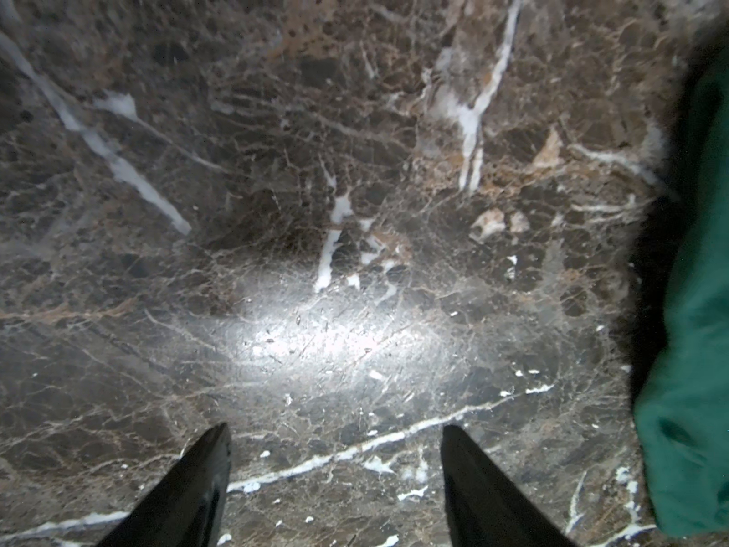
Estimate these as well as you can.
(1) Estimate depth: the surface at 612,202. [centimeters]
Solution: 15.5cm
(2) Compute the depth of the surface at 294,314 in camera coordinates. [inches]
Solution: 5.0in
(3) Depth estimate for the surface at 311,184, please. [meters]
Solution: 0.111m
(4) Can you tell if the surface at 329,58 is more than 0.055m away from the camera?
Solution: yes
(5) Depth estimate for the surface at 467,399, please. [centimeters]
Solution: 17.2cm
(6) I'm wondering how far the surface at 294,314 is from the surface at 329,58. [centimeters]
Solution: 8.9cm
